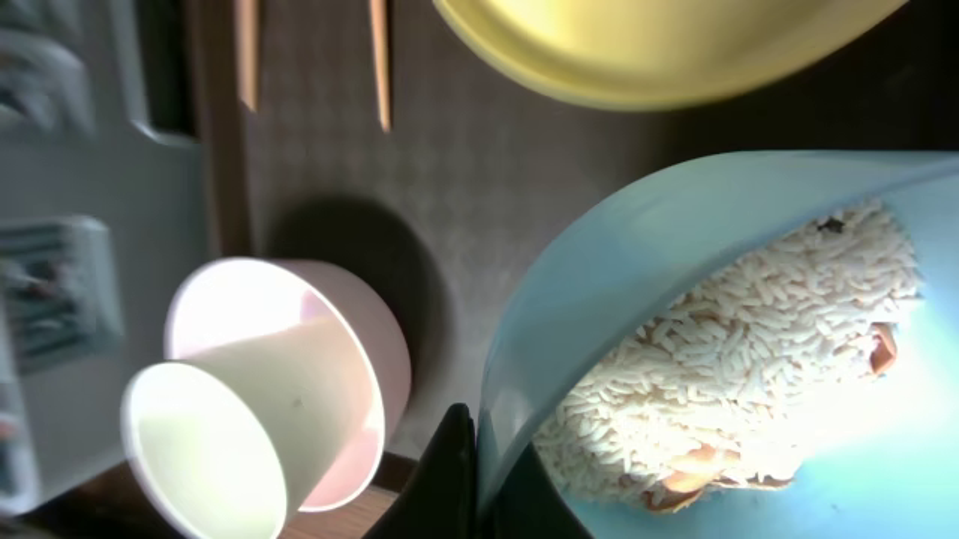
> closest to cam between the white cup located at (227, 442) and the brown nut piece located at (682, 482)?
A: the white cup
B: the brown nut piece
B: the brown nut piece
